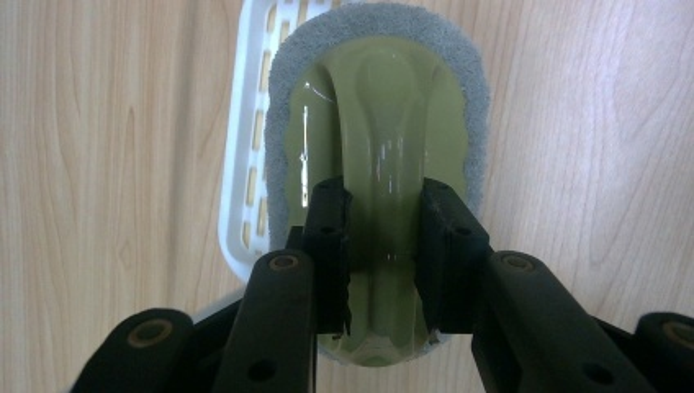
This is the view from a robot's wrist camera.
- Let me check the distance from pixel (203,356) to pixel (542,63). Report lengths in centimeters. Number only.
= 17.9
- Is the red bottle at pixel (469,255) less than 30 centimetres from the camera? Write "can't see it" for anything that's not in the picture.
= can't see it
